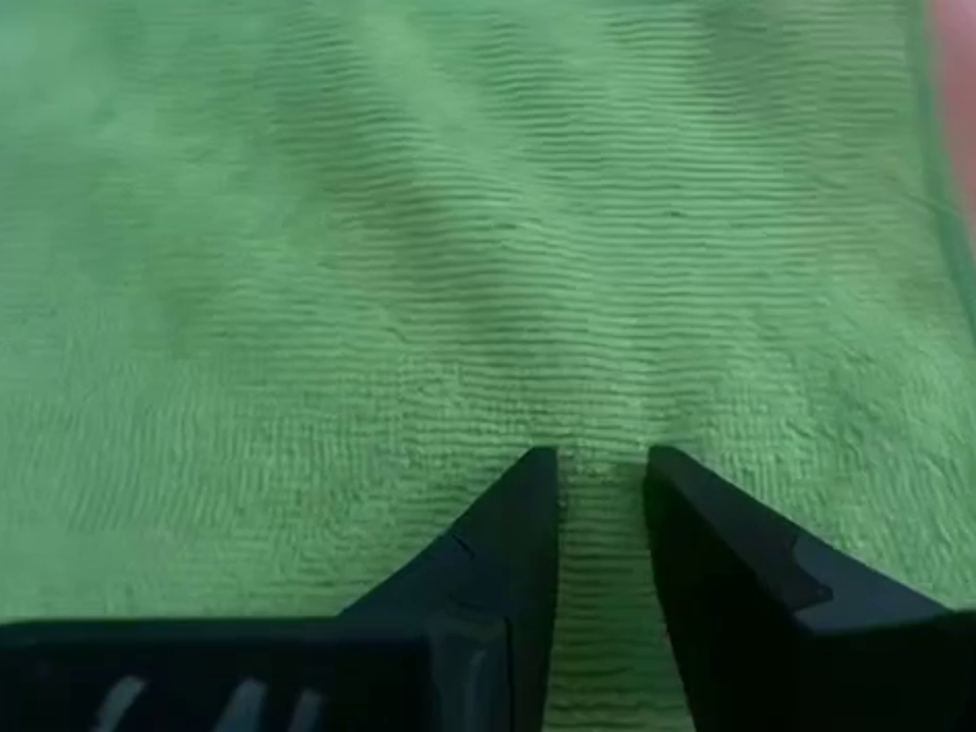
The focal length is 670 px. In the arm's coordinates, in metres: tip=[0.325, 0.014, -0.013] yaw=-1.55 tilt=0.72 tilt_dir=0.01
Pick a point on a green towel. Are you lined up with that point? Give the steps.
Green towel: at (324, 241)
Going straight down, the gripper lands at: (604, 477)
Error right in the picture ≈ -0.050 m
Error up in the picture ≈ 0.044 m
Picture right, in the arm's axes = (cos(yaw), sin(yaw)) = (cos(-1.55), sin(-1.55)) = (0.021, -1.000)
Picture up, in the arm's axes = (-sin(yaw), cos(yaw)) = (1.000, 0.021)
Move = error right × picture right + error up × picture up = -0.050 × (0.021, -1.000) + 0.044 × (1.000, 0.021) = (0.043, 0.051) m
New position = tip + move = (0.325, 0.014) + (0.043, 0.051) = (0.368, 0.065) m
Distance to move = √(0.043² + 0.051²) = 0.067 m
Lined up (within 0.02 m)? 0.067 ≥ 0.02, so no
